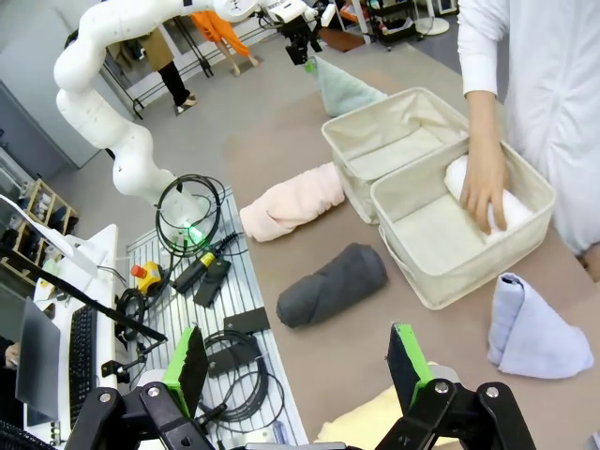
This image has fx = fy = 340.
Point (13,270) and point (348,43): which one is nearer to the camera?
Point (13,270)
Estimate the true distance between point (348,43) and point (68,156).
3.82 m
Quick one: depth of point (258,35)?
3.71 m
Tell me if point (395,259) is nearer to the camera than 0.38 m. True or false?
False
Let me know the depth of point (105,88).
3.28 m
